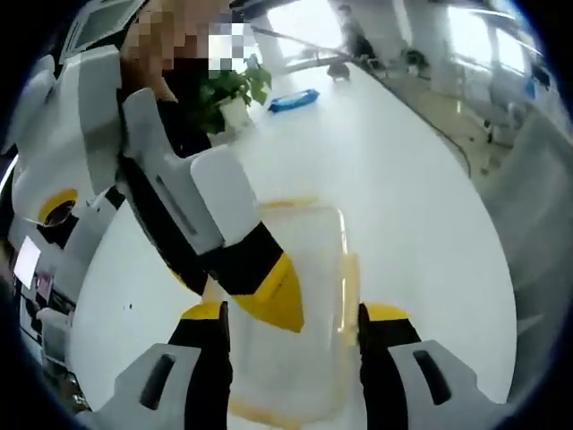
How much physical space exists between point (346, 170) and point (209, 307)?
10.62 inches

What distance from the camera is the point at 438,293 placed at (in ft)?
0.447

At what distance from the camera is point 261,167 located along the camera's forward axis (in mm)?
371

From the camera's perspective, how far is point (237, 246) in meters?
0.067

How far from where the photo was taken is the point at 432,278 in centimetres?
14.8

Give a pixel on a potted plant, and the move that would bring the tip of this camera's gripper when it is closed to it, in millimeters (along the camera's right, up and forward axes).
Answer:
(228,90), offset (-182, 413, 318)

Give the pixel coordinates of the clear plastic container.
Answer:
(292,372)

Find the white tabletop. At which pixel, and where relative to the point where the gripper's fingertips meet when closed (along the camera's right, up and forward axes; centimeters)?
(403,207), offset (14.5, 6.0, 9.0)

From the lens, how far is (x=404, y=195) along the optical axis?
0.225 meters

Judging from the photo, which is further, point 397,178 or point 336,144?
point 336,144

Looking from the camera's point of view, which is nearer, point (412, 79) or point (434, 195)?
point (434, 195)

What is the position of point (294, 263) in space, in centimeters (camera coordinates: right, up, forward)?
(0.2, -5.6, 21.4)

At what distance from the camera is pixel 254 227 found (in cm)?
6.8

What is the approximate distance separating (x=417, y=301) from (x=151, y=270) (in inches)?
16.44

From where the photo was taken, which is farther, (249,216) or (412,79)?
(412,79)

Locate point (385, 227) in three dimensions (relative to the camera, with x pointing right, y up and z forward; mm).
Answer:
(110, -14, 206)

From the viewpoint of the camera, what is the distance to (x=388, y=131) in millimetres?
334

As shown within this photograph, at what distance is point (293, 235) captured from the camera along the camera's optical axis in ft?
0.793

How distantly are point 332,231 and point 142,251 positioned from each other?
0.412 m

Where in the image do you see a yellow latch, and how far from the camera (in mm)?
(349, 292), 173 mm
